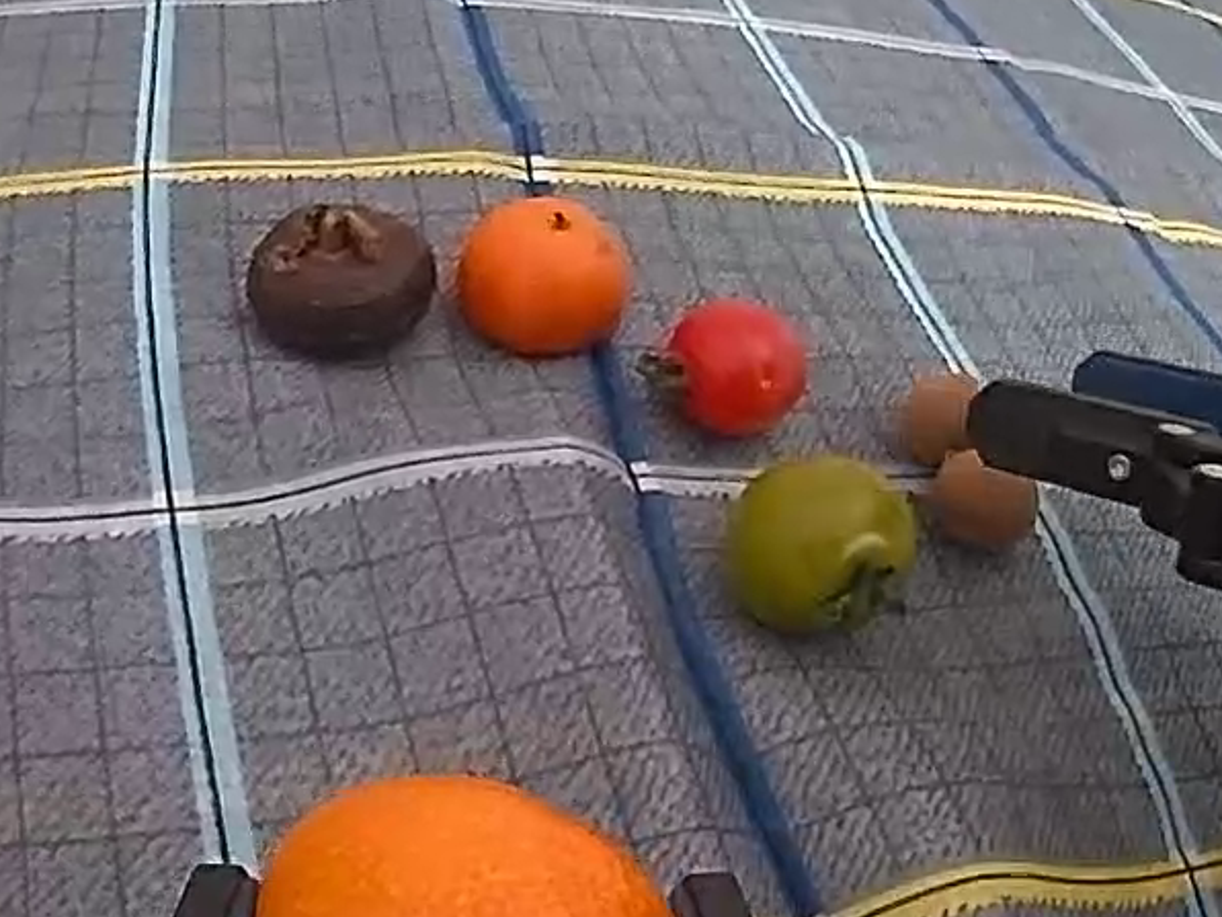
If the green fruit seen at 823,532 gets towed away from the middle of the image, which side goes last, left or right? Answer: Left.
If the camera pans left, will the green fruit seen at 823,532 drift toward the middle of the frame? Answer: No.
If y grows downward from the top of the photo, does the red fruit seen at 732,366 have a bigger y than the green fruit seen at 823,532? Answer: No.
